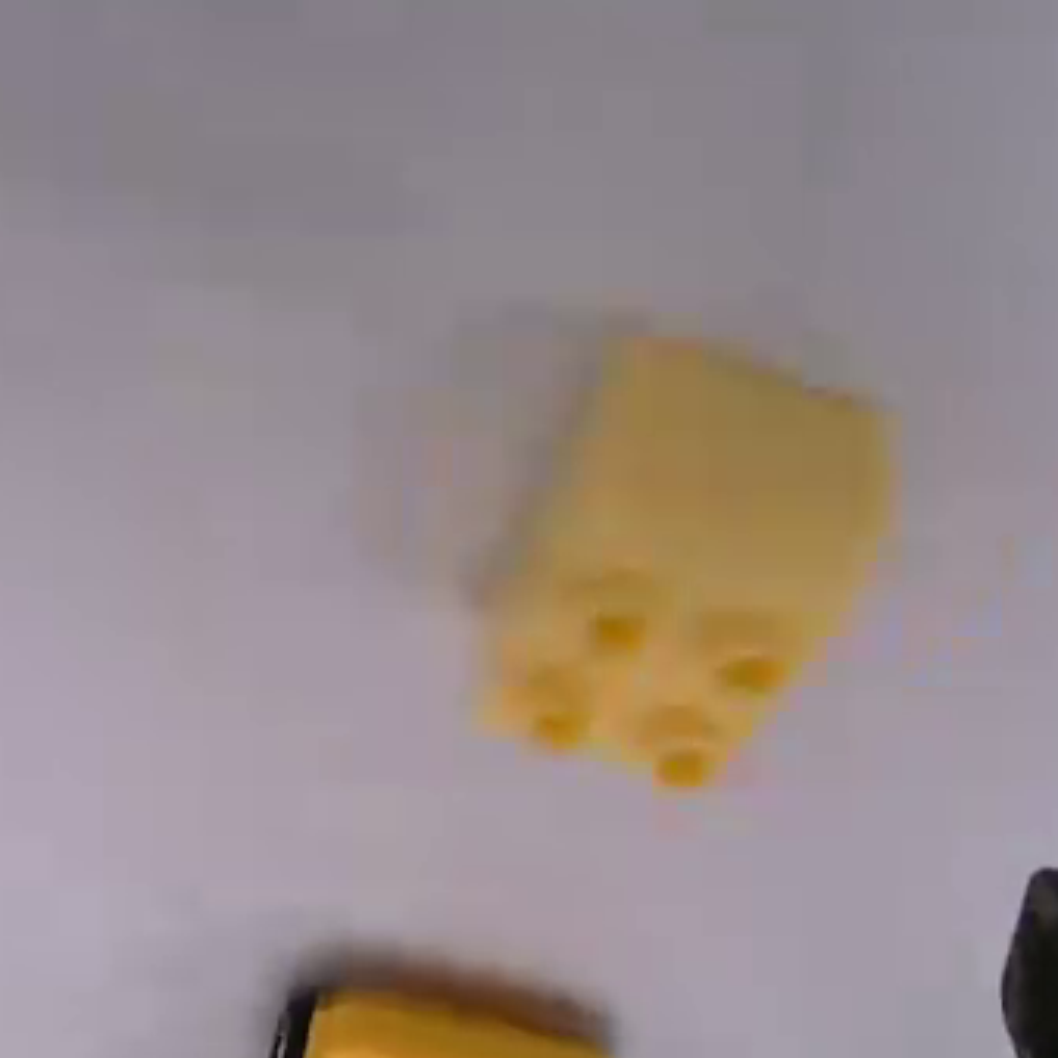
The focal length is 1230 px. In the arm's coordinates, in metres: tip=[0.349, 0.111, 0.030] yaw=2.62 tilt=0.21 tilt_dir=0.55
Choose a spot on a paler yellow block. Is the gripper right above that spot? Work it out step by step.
Paler yellow block: at (710, 519)
Where the gripper would land: (467, 472)
Error right in the picture ≈ 0.026 m
Error up in the picture ≈ 0.007 m (measured in the arm's xy plane; from this camera angle, the point appears below the landing spot)
Picture right, in the arm's axes = (cos(yaw), sin(yaw)) = (cos(2.62), sin(2.62)) = (-0.867, 0.498)
Picture up, in the arm's axes = (-sin(yaw), cos(yaw)) = (-0.498, -0.867)
Move = error right × picture right + error up × picture up = 0.026 × (-0.867, 0.498) + 0.007 × (-0.498, -0.867) = (-0.026, 0.007) m
Target = tip + move = (0.349, 0.111) + (-0.026, 0.007) = (0.323, 0.118) m
Distance to move = √((-0.026)² + 0.007²) = 0.027 m
Lined up (within 0.02 m)? 0.027 ≥ 0.02, so no
